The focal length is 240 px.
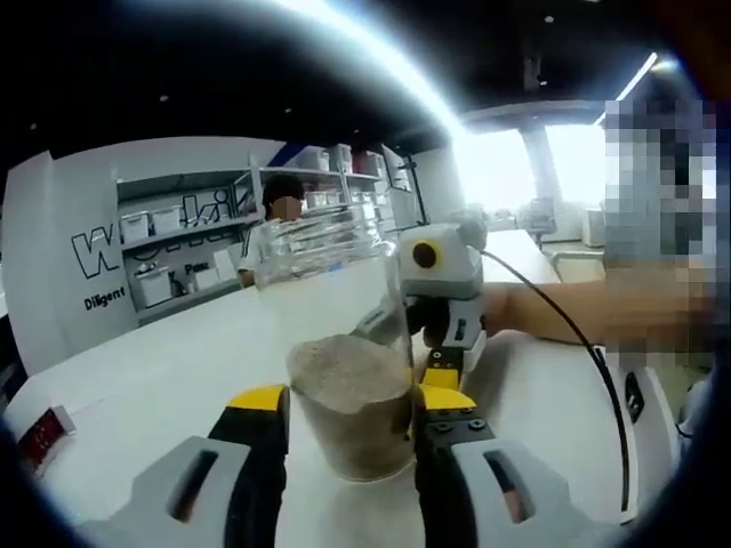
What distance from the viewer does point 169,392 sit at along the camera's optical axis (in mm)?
237

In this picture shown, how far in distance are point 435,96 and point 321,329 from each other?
4225mm

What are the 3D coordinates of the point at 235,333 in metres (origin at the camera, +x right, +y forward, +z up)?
(-0.263, 0.457, -0.123)

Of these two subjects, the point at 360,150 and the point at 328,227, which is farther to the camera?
the point at 360,150

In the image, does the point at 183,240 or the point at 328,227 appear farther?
the point at 183,240

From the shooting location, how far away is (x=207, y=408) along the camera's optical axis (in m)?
0.209

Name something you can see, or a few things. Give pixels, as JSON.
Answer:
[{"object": "clear glass jar", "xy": [337, 348]}]

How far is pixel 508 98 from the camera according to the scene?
8.997 feet

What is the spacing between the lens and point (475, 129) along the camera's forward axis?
158.22 inches

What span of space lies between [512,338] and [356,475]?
23.5cm

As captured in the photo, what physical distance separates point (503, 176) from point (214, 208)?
516.1 centimetres

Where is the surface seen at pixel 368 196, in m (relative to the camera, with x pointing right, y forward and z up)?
(0.169, 4.184, 1.436)

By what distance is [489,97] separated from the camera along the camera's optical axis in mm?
2851

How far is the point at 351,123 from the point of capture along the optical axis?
138.44 inches

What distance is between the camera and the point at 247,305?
28.14 inches

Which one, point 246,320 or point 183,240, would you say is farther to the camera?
point 183,240

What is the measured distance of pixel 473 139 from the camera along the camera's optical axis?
4.132 meters

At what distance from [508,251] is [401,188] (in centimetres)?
133.9
